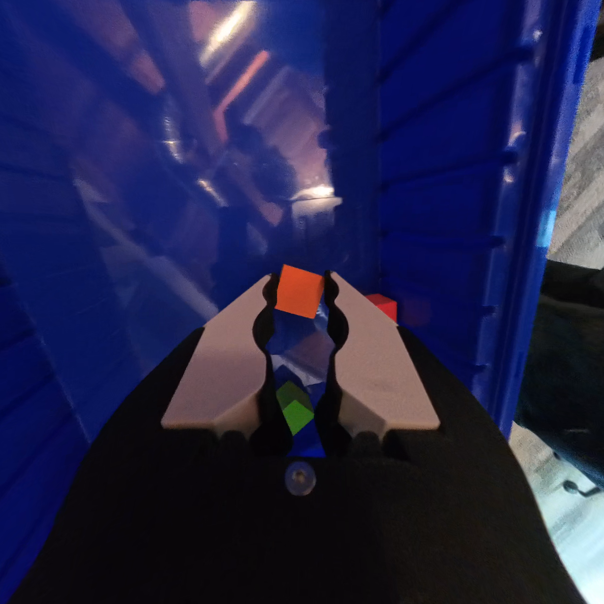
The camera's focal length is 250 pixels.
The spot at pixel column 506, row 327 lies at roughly 0.119 meters from the camera.
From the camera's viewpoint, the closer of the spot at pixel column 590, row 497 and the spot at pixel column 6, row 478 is the spot at pixel column 6, row 478.
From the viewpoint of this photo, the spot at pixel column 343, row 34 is 0.150 meters away.
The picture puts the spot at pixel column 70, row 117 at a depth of 0.135 meters.
